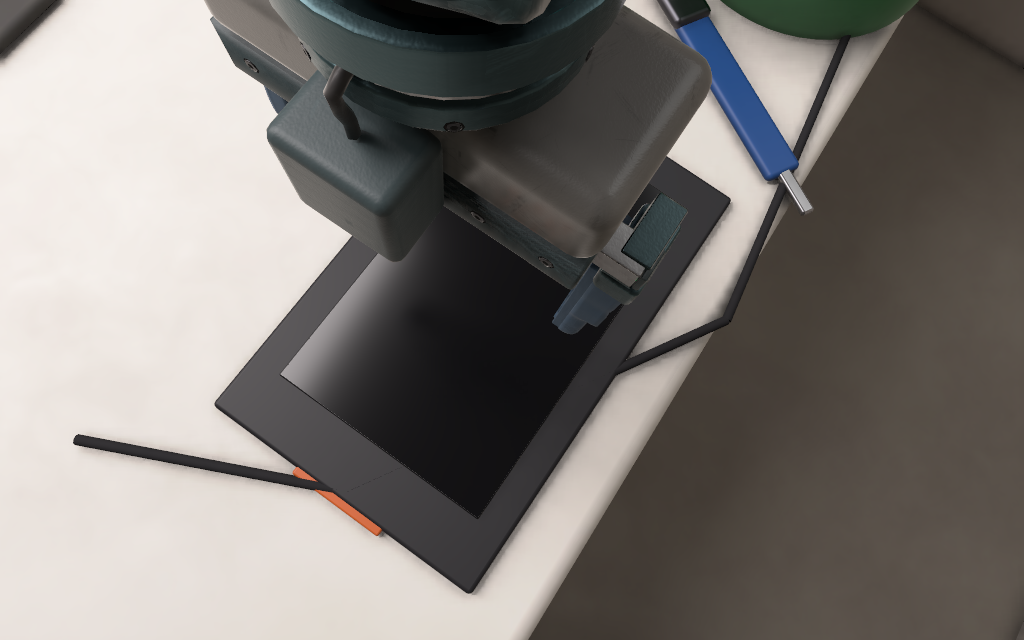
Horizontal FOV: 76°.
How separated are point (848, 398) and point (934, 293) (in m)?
0.280

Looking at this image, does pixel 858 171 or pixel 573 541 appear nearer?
pixel 573 541

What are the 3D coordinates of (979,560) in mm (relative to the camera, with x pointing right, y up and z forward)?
(812, -418, 1130)

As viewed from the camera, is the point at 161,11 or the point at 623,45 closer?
the point at 623,45

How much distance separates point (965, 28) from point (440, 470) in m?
1.579

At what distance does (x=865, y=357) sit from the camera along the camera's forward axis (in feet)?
3.939

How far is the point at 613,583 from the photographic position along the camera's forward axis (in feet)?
3.538

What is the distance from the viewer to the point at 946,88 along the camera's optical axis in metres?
1.348

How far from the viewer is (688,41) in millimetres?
442

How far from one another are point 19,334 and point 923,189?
4.773ft

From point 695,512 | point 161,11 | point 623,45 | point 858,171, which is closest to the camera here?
point 623,45

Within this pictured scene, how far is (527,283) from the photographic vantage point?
1.295 ft

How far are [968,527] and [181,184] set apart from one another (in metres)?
1.327

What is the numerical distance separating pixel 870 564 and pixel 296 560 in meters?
1.093

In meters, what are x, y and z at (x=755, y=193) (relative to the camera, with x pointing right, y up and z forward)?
(0.160, 0.083, 0.428)

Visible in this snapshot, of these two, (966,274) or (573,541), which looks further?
(966,274)

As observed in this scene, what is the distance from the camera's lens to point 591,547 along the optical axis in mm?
1089

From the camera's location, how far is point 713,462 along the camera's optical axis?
3.728 ft

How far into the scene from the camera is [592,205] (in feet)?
0.419

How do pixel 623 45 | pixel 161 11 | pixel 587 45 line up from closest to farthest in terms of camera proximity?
pixel 587 45, pixel 623 45, pixel 161 11

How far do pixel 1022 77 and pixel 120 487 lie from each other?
5.721ft

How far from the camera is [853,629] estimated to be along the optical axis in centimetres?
108.9

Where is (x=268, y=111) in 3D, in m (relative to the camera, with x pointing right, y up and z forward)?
(-0.156, 0.133, 0.416)
